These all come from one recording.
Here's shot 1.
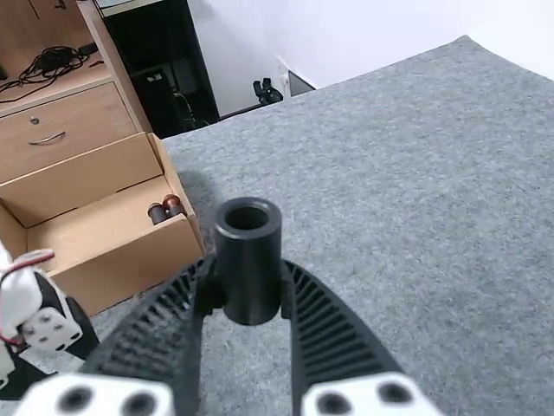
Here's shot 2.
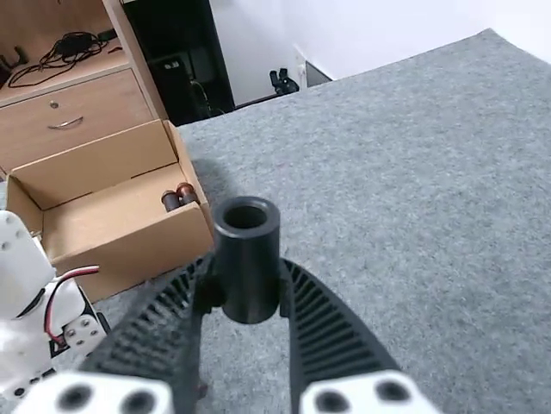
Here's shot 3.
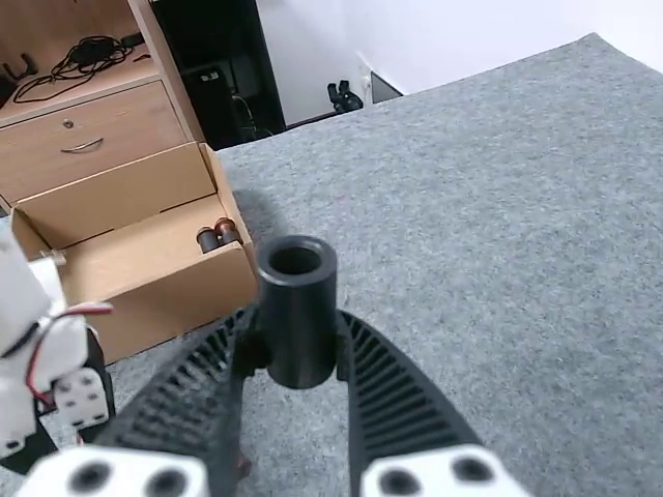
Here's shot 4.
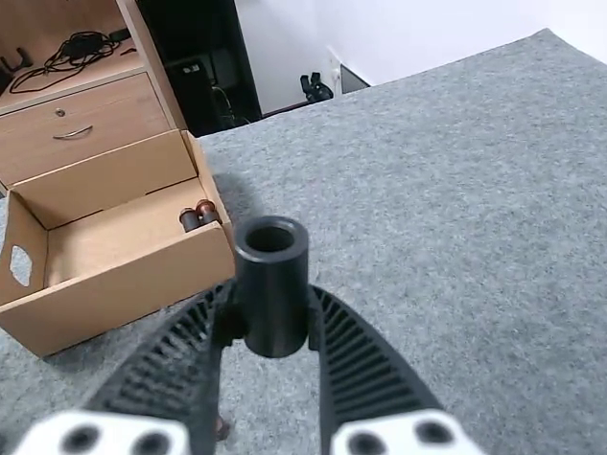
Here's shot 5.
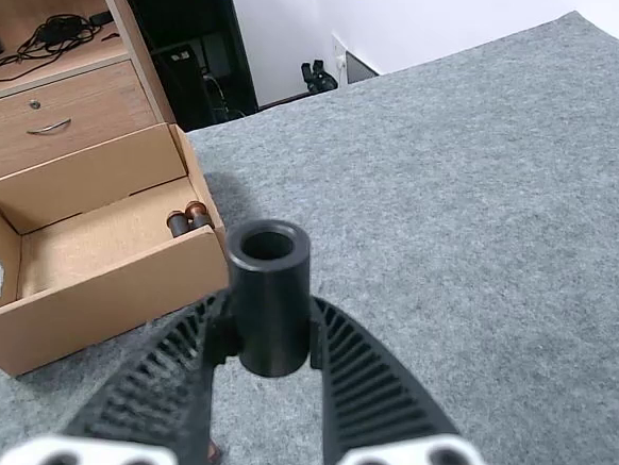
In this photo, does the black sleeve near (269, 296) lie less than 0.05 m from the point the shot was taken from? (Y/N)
N.
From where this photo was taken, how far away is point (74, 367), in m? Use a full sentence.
Relative to the camera, point (74, 367) sits at a depth of 0.366 m.
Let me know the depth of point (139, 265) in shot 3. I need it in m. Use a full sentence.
The z-distance from the camera to point (139, 265) in shot 3 is 0.457 m.
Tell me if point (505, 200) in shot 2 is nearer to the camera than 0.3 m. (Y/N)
N.
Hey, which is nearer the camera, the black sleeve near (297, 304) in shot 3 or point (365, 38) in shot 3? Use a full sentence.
Measured from the camera, the closer of the black sleeve near (297, 304) in shot 3 and point (365, 38) in shot 3 is the black sleeve near (297, 304) in shot 3.
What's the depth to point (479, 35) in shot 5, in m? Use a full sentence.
Looking through the camera, point (479, 35) in shot 5 is about 0.844 m away.
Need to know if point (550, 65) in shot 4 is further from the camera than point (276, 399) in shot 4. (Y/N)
Y.
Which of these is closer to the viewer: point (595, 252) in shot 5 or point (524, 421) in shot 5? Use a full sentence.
When point (595, 252) in shot 5 and point (524, 421) in shot 5 are compared by distance to the camera, the closer is point (524, 421) in shot 5.
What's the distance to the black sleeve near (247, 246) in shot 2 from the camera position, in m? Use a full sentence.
The camera is separated from the black sleeve near (247, 246) in shot 2 by 0.111 m.
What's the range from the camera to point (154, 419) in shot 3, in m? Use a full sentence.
Point (154, 419) in shot 3 lies at roughly 0.087 m from the camera.
